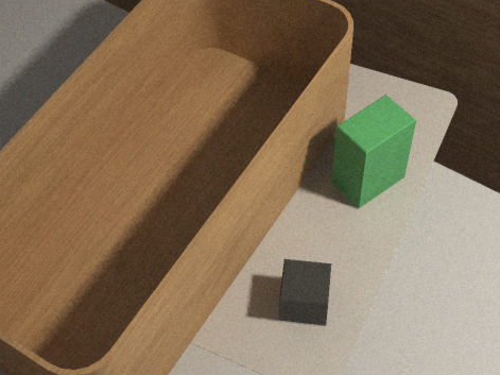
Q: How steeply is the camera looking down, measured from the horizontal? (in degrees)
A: 55
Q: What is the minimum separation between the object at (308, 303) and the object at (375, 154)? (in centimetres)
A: 7
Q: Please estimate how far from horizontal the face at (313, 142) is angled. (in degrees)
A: 90
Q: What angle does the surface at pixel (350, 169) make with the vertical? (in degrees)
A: 0
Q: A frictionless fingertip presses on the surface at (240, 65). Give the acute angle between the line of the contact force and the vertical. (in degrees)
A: 0
